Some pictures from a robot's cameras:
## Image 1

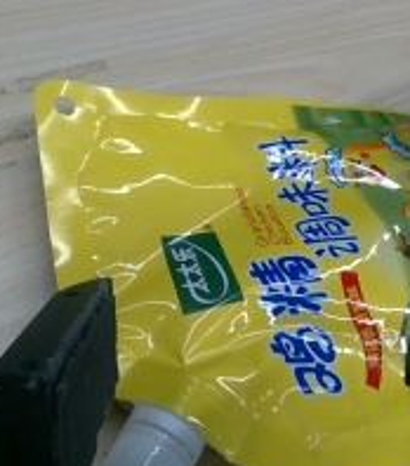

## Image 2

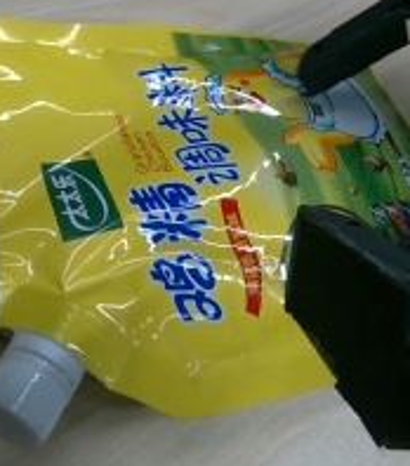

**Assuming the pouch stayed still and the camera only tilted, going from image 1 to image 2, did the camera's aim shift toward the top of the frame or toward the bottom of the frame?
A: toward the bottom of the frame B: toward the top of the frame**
A: toward the bottom of the frame

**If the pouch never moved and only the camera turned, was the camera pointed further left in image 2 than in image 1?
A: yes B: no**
B: no

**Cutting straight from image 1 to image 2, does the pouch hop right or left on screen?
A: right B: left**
B: left

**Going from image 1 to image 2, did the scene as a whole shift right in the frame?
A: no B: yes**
A: no

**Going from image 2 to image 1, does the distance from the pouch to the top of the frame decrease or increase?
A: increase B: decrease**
A: increase

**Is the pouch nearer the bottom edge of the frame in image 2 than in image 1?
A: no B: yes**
A: no

